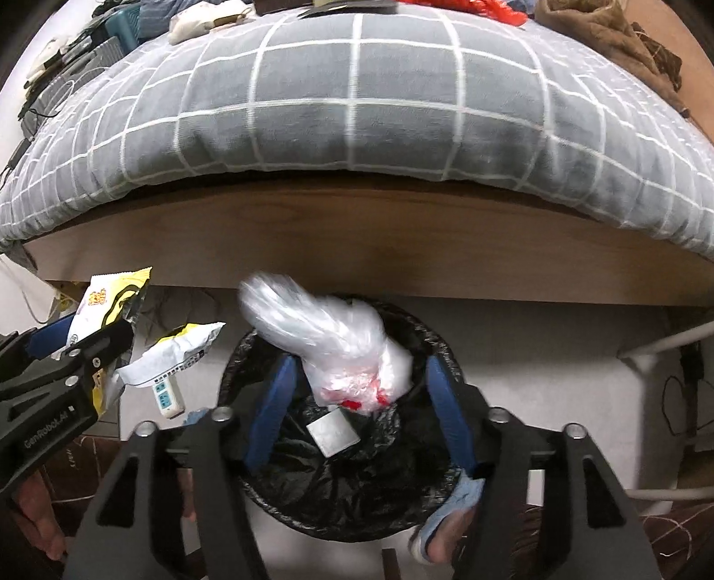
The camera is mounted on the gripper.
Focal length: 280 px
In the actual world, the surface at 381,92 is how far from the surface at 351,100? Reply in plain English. Close to 1.4 cm.
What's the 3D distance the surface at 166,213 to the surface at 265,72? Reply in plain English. roughly 15.6 cm
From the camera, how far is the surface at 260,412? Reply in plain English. Depth: 8.2 cm.
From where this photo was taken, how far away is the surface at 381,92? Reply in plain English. The surface at 381,92 sits about 10.3 cm away.
